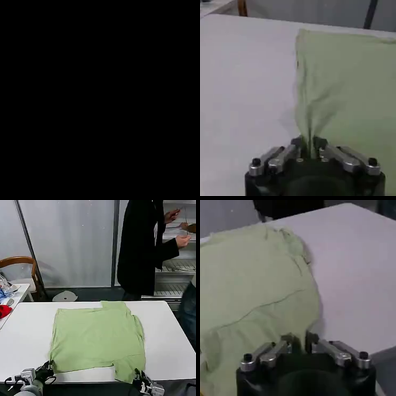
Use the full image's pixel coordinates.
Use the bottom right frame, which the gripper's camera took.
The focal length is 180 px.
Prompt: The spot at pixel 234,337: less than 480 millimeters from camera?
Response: Yes.

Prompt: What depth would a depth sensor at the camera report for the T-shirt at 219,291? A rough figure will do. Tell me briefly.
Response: Somewhere near 316 millimeters.

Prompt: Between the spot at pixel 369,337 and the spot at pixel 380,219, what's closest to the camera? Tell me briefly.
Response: Going with the spot at pixel 369,337.

